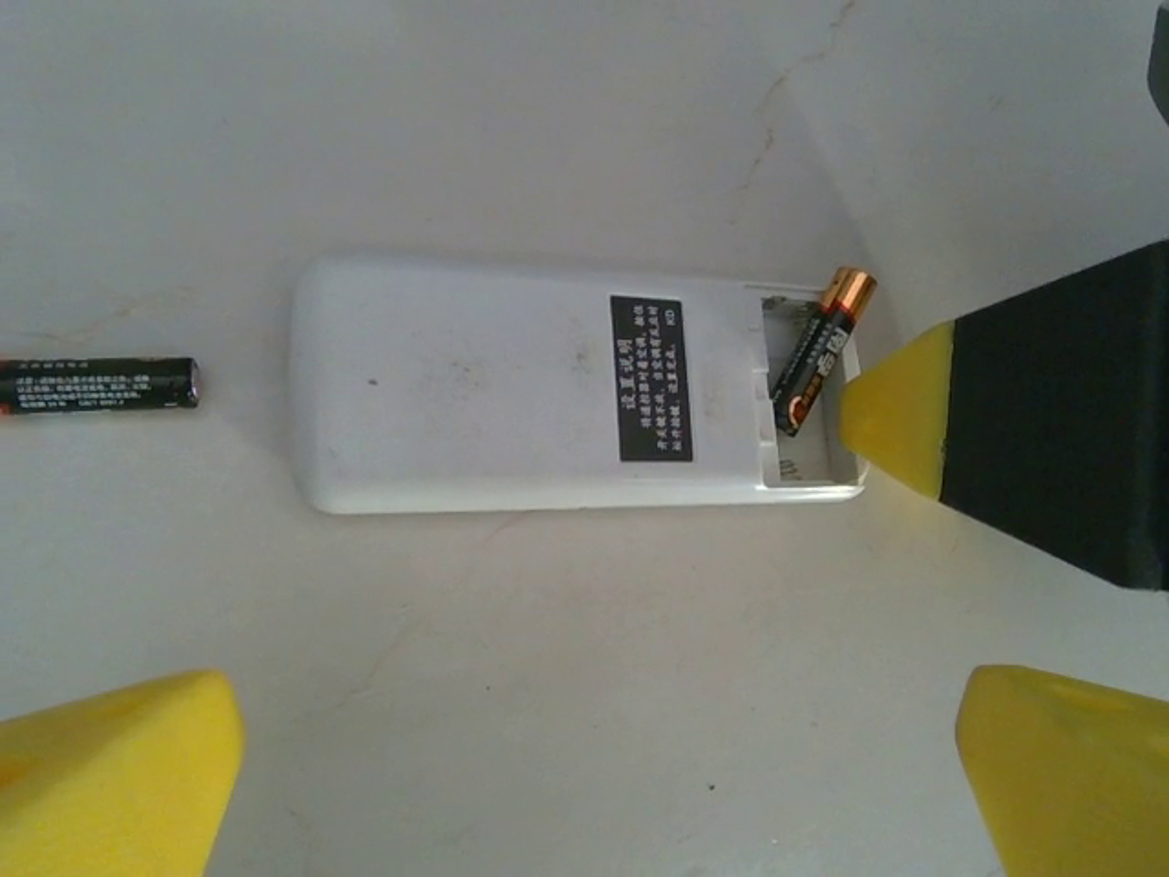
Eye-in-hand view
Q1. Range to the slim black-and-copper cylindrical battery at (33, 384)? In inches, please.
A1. Somewhere near 5.0 in.

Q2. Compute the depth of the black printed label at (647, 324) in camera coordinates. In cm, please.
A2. 16.0 cm or so.

